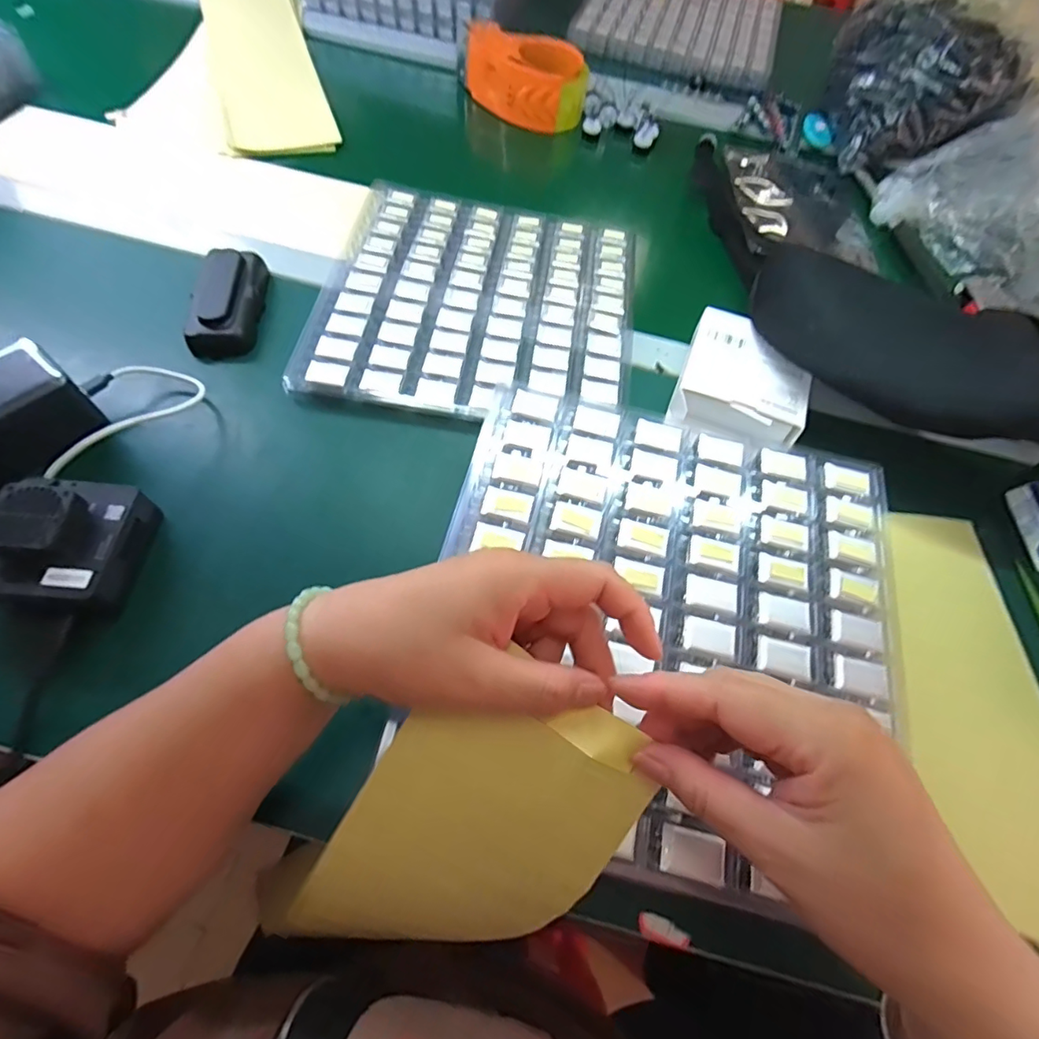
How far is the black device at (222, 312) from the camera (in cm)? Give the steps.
Opposite edges: (239, 251), (212, 361)
True span ~ 9.5 cm
Apparent span = sqrt((239 - 212)**2 + (361 - 251)**2) = 113 px
Focal length ~ 540 px
Depth = focal length * true span / apparent span = 540 * 9.5 / 113 = 45.4 cm
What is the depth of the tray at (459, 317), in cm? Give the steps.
Opposite edges: (310, 310), (627, 357)
True span ~ 28.7 cm
Apparent span = sqrt((627 - 310)**2 + (357 - 310)**2) = 320 px
Depth = focal length * true span / apparent span = 540 * 28.7 / 320 = 48.4 cm
